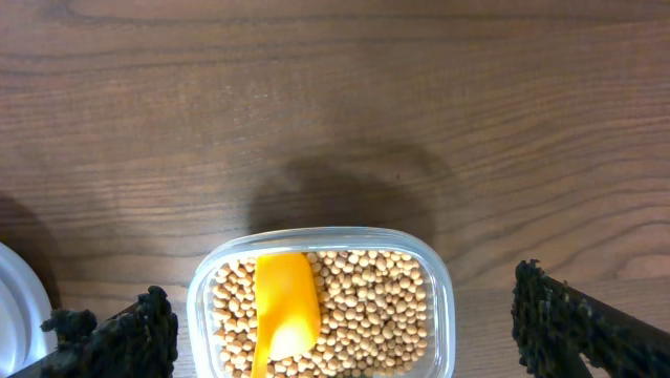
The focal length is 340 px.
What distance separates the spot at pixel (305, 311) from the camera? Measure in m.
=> approximately 0.197m
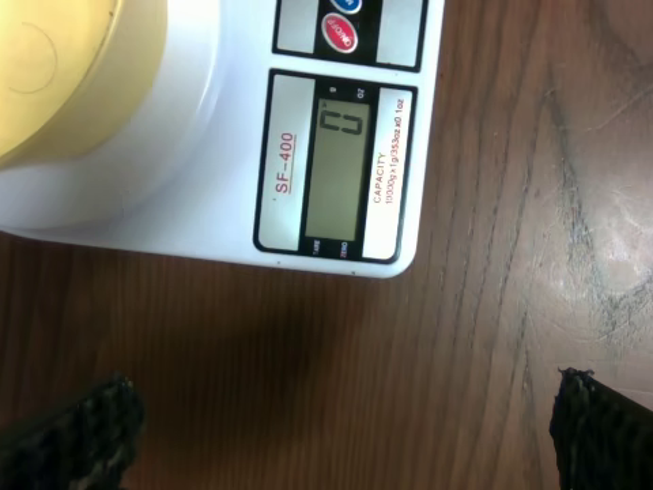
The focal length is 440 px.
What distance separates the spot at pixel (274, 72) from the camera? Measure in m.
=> approximately 0.165m
